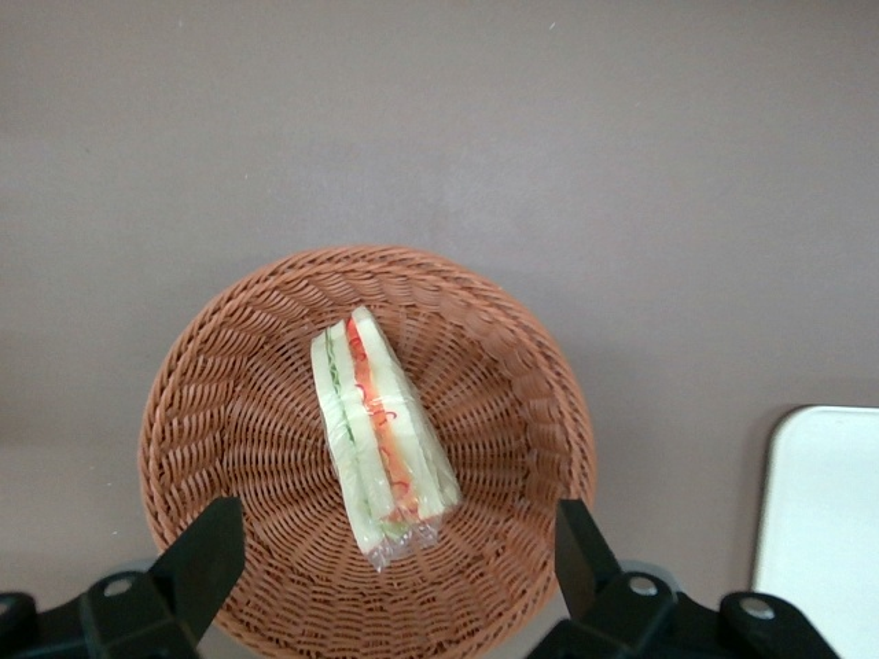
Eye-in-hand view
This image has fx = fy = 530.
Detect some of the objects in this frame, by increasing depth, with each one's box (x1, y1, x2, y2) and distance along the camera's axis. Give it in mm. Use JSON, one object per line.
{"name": "wrapped sandwich", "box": [312, 308, 460, 570], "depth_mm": 275}
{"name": "brown wicker basket", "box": [140, 247, 595, 659], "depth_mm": 381}
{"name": "white tray", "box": [753, 406, 879, 659], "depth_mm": 404}

